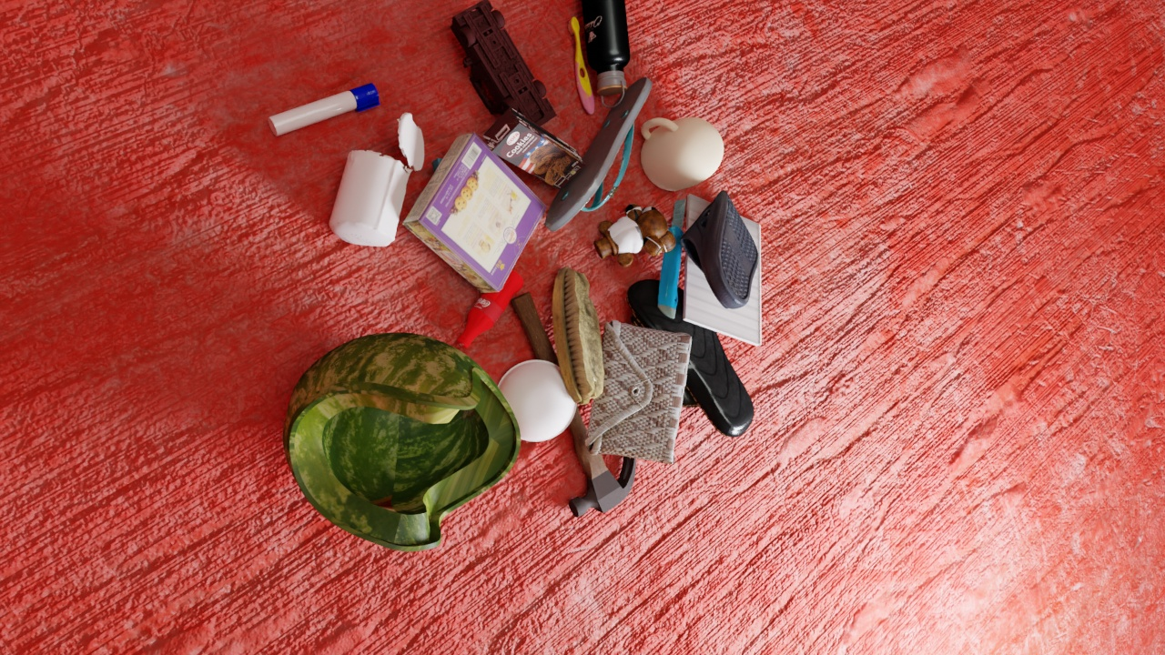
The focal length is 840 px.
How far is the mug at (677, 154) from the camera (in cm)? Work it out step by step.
Edges: (640, 154), (724, 154)
Real size ≈ 12.0 cm
Apparent size = 724 - 640 = 84 px
Depth = focal length * real size / apparent size = 840 * 12.0 / 84 = 120.0 cm
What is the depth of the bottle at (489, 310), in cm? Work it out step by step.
Edges: (516, 271), (458, 347)
Real size ≈ 12.5 cm
Apparent size = sqrt((516 - 458)^2 + (347 - 271)^2) = 96 px
Depth = focal length * real size / apparent size = 840 * 12.5 / 96 = 109.4 cm
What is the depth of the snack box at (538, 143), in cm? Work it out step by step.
Edges: (493, 124), (572, 176)
Real size ≈ 12.4 cm
Apparent size = sqrt((572 - 493)^2 + (176 - 124)^2) = 95 px
Depth = focal length * real size / apparent size = 840 * 12.4 / 95 = 109.6 cm
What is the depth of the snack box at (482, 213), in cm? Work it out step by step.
Edges: (433, 173), (522, 251)
Real size ≈ 14.9 cm
Apparent size = sqrt((522 - 433)^2 + (251 - 173)^2) = 118 px
Depth = focal length * real size / apparent size = 840 * 14.9 / 118 = 106.1 cm
